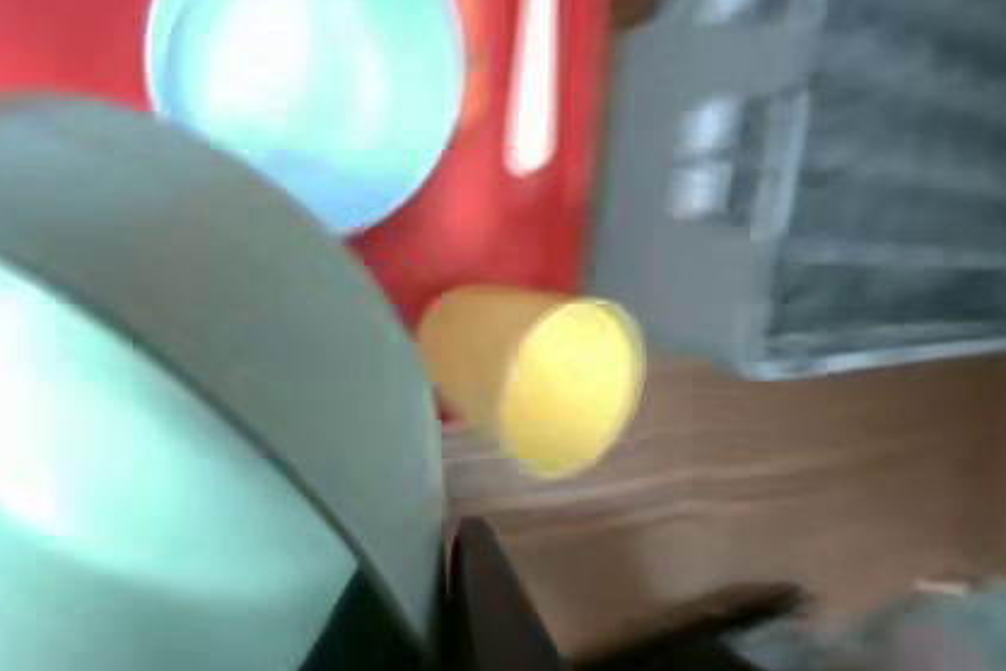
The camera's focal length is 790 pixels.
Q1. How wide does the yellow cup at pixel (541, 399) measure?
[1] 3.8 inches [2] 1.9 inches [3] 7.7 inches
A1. [1]

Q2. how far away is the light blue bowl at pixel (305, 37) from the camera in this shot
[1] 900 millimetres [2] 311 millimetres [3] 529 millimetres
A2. [2]

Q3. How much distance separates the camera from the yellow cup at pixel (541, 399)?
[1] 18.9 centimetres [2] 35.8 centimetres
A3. [2]

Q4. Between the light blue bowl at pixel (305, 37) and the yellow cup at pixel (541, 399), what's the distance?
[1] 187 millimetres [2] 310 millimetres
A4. [1]

